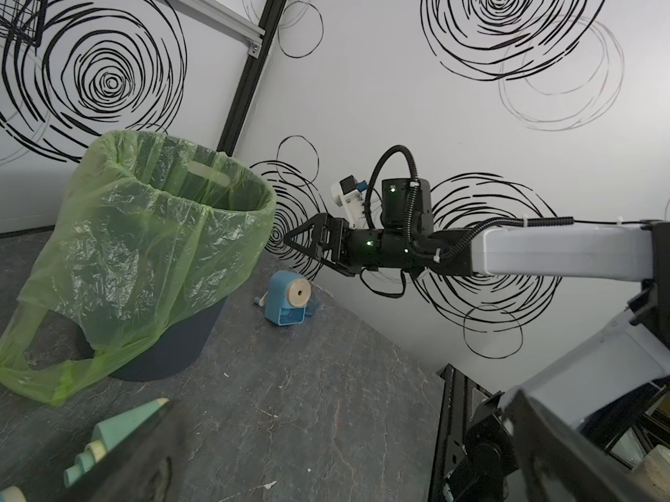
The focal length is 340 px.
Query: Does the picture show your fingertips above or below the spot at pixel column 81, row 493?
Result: above
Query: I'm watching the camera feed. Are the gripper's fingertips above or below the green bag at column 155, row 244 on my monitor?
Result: below
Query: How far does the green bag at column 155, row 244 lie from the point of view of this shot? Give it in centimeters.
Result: 32.4 cm
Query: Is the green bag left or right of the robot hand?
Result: left
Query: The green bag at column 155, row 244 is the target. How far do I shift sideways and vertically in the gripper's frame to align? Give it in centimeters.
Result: left by 18.2 cm, down by 7.8 cm
